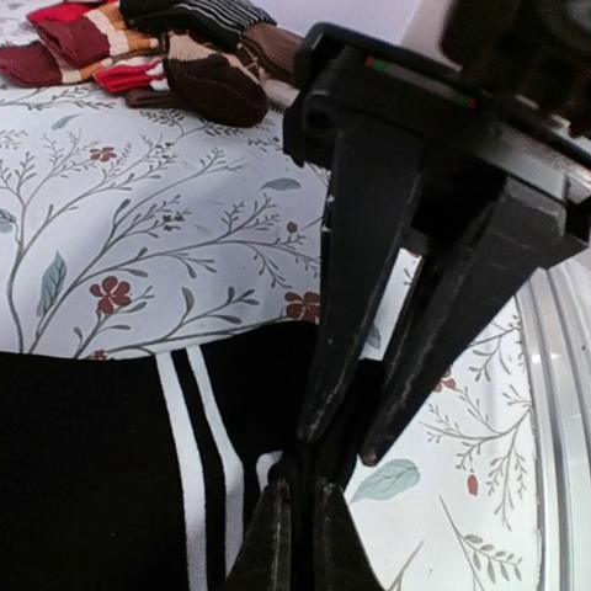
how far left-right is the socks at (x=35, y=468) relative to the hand I'd say 6.6 centimetres to the left.
